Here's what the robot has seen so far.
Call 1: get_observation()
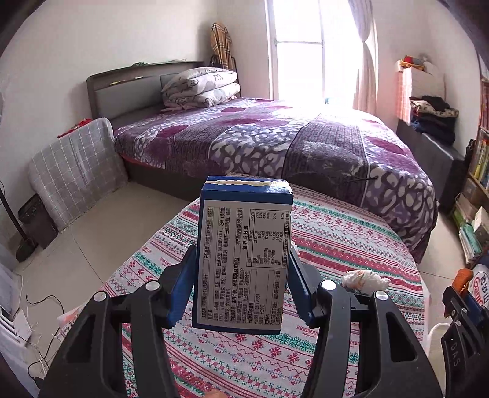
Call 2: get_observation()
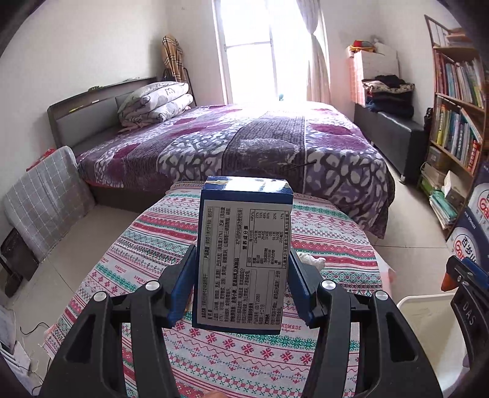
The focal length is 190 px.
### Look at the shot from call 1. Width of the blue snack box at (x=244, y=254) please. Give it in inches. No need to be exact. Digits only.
2

